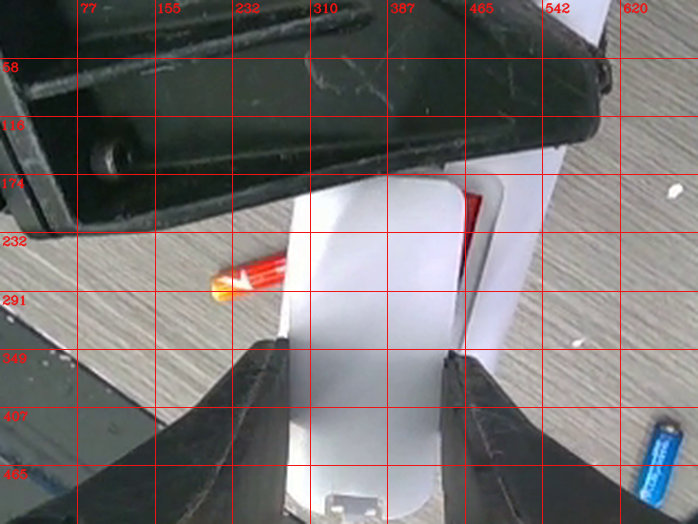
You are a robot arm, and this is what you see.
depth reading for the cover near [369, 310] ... 138 mm
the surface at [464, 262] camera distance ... 146 mm
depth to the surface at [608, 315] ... 295 mm
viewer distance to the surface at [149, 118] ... 131 mm
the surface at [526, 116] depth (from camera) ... 121 mm
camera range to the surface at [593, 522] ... 75 mm
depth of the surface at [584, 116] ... 120 mm
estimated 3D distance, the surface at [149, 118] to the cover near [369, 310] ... 45 mm
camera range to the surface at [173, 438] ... 100 mm
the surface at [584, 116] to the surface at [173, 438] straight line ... 70 mm
